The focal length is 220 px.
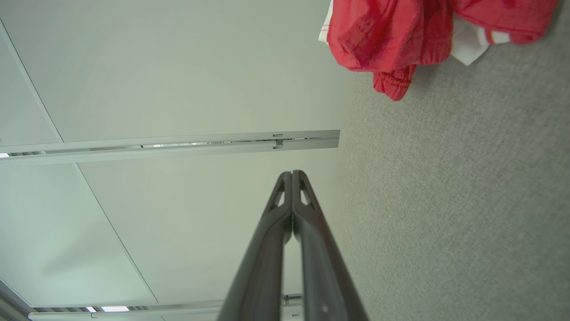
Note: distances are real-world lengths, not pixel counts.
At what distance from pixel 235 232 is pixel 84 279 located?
0.901 meters

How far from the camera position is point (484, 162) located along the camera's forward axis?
12.9 cm

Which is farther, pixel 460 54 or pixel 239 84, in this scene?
pixel 239 84

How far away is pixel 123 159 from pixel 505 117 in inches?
39.09

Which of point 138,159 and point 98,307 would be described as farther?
point 98,307

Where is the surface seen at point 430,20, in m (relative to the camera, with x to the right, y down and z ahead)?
(0.082, -0.079, 0.122)

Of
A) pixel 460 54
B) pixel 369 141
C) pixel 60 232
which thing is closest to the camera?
pixel 460 54

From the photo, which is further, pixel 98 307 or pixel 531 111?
pixel 98 307

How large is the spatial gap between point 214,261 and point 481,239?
3.943 feet

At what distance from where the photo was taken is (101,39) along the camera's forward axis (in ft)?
2.008

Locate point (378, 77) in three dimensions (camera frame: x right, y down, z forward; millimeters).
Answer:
(75, -66, 178)

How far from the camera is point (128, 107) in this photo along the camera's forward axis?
0.714m

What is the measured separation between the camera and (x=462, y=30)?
0.126m

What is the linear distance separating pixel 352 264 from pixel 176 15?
74.1 cm

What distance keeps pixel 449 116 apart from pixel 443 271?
11.8 centimetres

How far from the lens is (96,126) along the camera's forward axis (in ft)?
2.435

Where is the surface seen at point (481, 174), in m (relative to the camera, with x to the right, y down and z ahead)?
(0.120, 0.010, 0.132)

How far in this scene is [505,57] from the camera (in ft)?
0.368

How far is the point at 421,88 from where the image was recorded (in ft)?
0.589

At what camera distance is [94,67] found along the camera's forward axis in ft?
2.125

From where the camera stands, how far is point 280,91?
715 mm

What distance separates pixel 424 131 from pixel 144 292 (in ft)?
5.312

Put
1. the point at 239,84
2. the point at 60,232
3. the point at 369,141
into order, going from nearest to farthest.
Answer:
the point at 369,141 < the point at 239,84 < the point at 60,232
